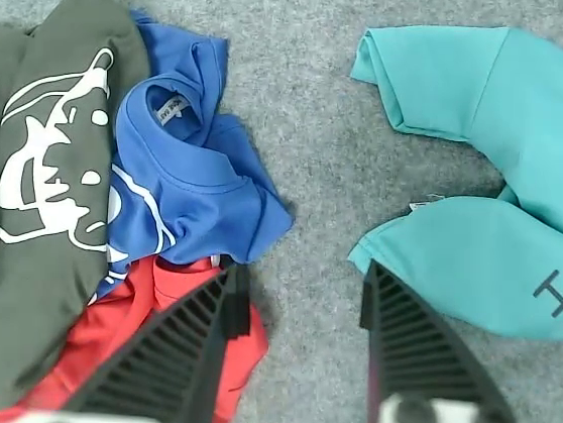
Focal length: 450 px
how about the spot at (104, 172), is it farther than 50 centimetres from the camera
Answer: No
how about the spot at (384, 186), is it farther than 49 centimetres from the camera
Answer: No
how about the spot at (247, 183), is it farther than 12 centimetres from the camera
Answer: Yes
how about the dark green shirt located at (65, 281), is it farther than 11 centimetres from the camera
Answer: Yes
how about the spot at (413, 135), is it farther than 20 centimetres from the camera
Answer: Yes
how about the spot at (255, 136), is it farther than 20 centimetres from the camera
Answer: Yes
